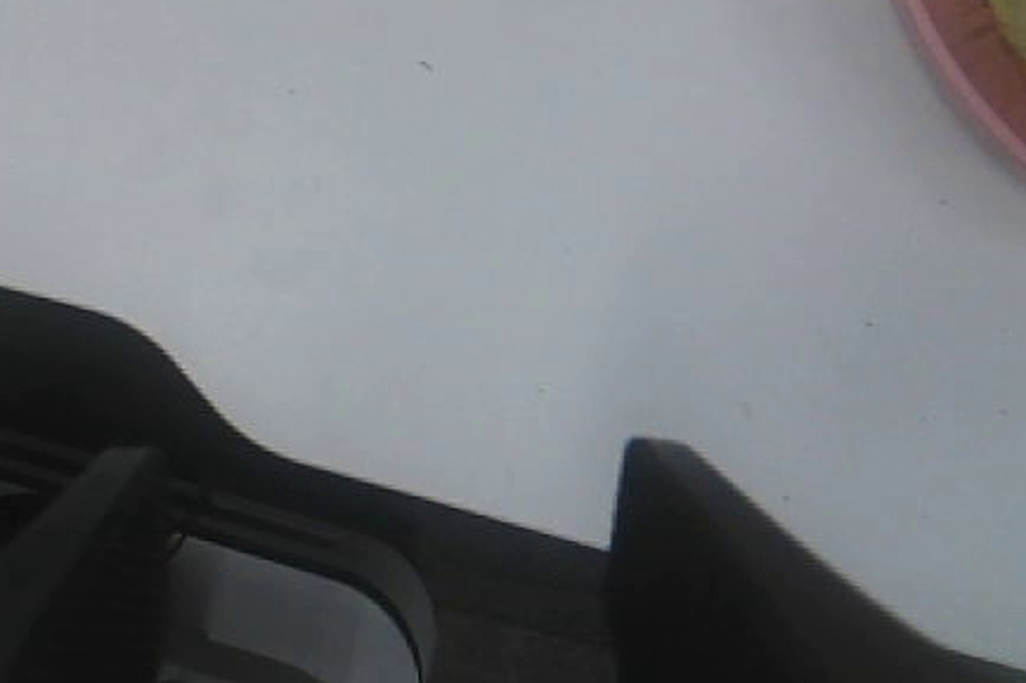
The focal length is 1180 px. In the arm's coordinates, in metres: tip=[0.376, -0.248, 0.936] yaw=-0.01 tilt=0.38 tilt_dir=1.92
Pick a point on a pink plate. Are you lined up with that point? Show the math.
Pink plate: pixel (956, 60)
Spot straight below the gripper: (470, 339)
Offset right in the image ≈ 0.114 m
Offset up in the image ≈ 0.070 m
Image right, in the arm's axes = (cos(yaw), sin(yaw)) = (cos(-0.01), sin(-0.01)) = (1.000, -0.010)
Image up, in the arm's axes = (-sin(yaw), cos(yaw)) = (0.010, 1.000)
Move = offset right × image right + offset up × image up = 0.114 × (1.000, -0.010) + 0.070 × (0.010, 1.000) = (0.115, 0.069) m
Goal = tip + move = (0.376, -0.248) + (0.115, 0.069) = (0.491, -0.179) m
Length of the move = √(0.115² + 0.069²) = 0.134 m
Lined up (within 0.02 m)? 0.134 ≥ 0.02, so no
